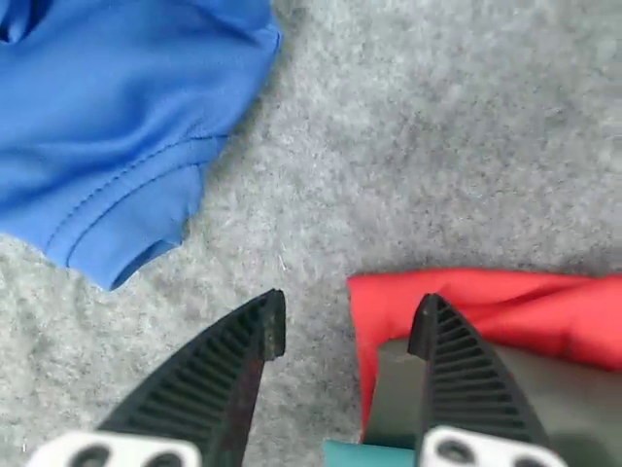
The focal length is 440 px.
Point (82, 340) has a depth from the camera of 20.2cm.
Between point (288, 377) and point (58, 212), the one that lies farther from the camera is point (288, 377).
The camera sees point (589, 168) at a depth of 18.1cm.
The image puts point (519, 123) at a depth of 17.3cm.
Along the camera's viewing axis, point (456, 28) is 15.9cm out.
